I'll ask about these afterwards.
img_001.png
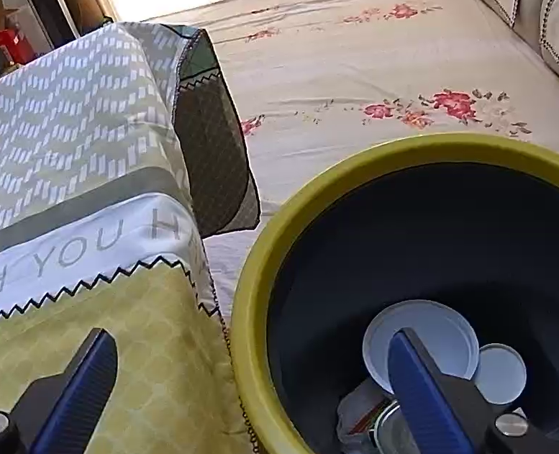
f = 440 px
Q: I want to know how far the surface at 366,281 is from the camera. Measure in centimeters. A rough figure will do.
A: The surface at 366,281 sits about 30cm away.
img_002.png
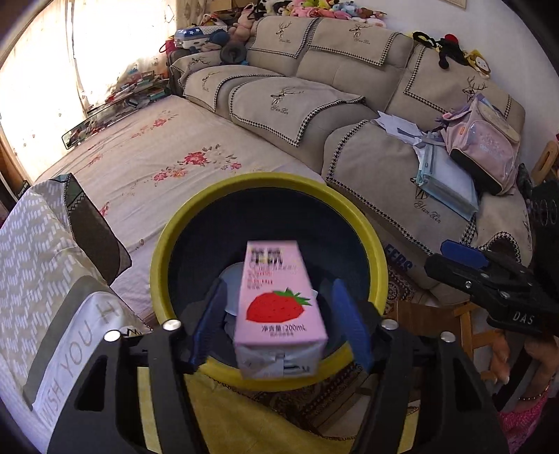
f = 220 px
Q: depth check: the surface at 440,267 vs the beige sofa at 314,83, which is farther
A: The beige sofa at 314,83, by depth.
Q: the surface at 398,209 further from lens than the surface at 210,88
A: No.
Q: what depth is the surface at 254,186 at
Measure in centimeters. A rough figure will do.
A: Estimated at 26cm.
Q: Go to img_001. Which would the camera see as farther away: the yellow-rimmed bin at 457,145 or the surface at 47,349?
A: I'd go with the yellow-rimmed bin at 457,145.
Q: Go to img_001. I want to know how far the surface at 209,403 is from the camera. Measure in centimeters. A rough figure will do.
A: About 16cm from the camera.
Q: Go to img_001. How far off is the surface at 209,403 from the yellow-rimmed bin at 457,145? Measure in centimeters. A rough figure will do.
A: Roughly 21cm.
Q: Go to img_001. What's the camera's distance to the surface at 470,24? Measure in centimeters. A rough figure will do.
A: Looks like 140cm.
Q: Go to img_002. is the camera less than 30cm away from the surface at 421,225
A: No.
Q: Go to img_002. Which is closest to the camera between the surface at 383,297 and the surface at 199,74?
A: Going with the surface at 383,297.
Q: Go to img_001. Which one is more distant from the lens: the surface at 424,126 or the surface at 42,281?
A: The surface at 424,126 is the farther one.
